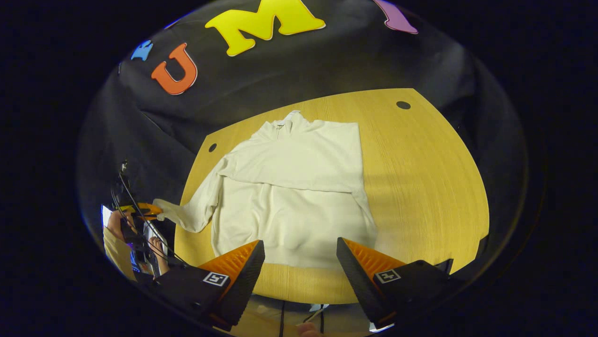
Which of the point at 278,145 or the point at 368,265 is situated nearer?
the point at 368,265

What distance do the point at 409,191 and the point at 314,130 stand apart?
348 millimetres

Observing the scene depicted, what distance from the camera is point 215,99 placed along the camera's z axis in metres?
0.563

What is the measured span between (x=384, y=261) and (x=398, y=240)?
0.725 feet

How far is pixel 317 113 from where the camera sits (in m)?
0.543

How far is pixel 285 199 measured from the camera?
0.370 metres

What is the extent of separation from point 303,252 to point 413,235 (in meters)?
0.246

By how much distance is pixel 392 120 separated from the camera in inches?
15.87

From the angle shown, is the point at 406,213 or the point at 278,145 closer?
the point at 406,213

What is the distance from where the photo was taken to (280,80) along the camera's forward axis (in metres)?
0.507

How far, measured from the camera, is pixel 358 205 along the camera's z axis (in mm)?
301

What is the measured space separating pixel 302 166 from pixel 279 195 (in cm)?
10.8

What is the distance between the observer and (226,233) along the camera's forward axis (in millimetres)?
375

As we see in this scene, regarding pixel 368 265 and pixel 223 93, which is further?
pixel 223 93

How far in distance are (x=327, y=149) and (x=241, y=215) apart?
328 millimetres

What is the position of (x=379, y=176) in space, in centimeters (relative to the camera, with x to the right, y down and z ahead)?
(19.4, 2.0, 32.9)

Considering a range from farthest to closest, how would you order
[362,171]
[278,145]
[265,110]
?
[265,110], [278,145], [362,171]

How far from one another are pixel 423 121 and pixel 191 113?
104.7cm

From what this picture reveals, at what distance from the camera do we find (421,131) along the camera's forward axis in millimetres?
340

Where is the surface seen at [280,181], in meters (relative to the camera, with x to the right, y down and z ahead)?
(-0.051, 0.039, 0.409)

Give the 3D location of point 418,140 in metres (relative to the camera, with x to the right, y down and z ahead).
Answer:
(0.346, -0.094, 0.330)

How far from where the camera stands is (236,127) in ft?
2.304

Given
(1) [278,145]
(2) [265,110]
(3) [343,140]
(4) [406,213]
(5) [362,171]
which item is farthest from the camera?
(2) [265,110]
